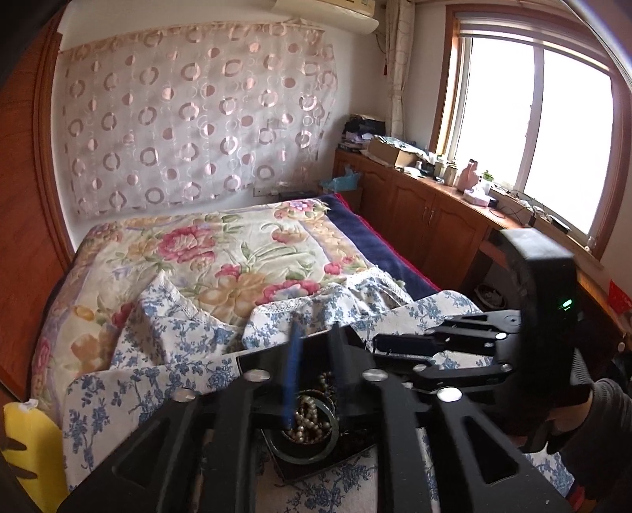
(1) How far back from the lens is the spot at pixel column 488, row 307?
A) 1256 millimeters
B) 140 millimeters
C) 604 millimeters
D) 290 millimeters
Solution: A
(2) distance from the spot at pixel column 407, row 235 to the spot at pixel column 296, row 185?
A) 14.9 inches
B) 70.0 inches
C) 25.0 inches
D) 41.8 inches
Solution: D
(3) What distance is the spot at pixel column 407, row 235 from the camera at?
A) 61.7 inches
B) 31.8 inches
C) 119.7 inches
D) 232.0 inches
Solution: A
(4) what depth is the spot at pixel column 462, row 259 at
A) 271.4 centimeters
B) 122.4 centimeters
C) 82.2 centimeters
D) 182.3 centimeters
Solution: B
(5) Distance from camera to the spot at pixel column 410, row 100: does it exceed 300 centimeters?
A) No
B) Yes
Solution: A
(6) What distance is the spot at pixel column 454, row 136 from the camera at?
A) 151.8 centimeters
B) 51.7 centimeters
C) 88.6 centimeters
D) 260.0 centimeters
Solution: A
